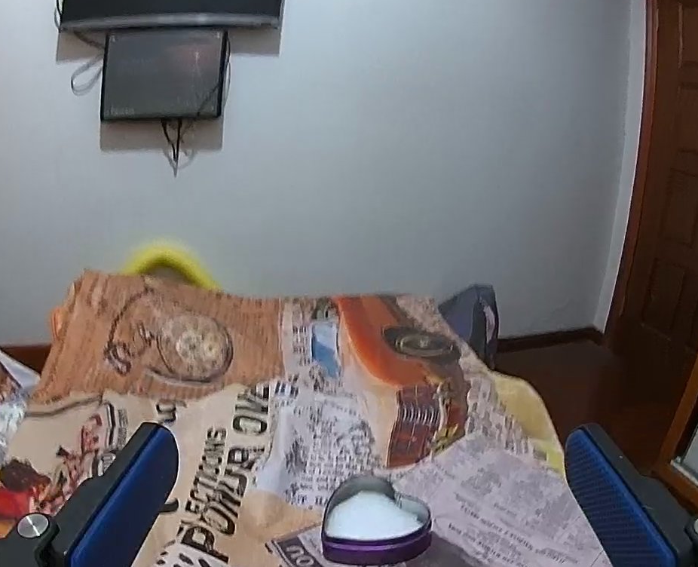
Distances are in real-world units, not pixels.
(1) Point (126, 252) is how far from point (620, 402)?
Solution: 2.06 meters.
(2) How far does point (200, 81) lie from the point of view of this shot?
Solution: 1.30 meters.
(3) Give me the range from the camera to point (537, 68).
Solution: 1.70 meters.
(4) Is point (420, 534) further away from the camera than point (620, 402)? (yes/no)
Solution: No.
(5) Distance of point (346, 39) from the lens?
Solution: 1.46 meters.
